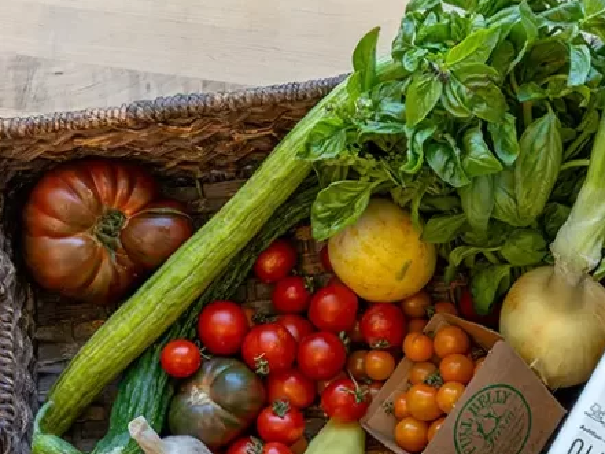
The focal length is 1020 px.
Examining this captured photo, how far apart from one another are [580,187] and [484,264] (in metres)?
0.13

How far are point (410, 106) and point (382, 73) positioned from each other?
74 millimetres

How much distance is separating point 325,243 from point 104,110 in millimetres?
269

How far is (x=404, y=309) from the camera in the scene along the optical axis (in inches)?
42.7

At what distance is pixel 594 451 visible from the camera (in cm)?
82

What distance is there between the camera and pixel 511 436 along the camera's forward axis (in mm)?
961

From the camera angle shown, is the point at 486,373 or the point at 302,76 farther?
the point at 302,76

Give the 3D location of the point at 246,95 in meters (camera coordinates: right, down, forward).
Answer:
(-0.06, -0.13, 1.01)

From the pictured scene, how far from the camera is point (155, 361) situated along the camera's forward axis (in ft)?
3.51

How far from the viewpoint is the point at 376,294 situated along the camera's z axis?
105 centimetres

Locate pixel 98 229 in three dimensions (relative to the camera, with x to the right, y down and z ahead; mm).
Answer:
(-214, 3, 1079)

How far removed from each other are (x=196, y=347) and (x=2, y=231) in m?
0.24

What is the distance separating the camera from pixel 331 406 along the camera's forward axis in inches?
40.9

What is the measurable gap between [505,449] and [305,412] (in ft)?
0.76

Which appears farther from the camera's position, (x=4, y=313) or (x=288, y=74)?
(x=288, y=74)

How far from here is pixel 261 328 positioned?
1067mm

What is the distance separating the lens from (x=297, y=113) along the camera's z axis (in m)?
1.04

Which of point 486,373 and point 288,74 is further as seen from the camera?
point 288,74

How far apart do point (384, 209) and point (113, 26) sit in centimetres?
44

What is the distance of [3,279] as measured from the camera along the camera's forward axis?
40.3 inches

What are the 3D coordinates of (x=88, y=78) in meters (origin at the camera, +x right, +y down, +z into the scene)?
(-0.25, -0.17, 1.22)
